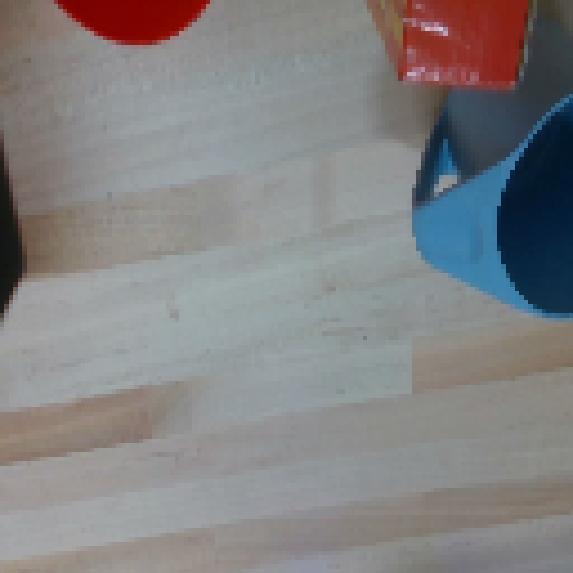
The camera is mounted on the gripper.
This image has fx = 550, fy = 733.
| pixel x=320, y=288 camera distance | 32.8 centimetres. |
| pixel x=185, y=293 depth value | 32.9 centimetres. |
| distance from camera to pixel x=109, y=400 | 35.7 centimetres. |
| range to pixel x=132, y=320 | 33.6 centimetres. |
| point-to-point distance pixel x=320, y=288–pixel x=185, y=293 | 8.0 centimetres. |
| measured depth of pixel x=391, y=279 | 32.8 centimetres. |
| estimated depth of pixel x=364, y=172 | 30.2 centimetres. |
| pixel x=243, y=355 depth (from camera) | 34.5 centimetres. |
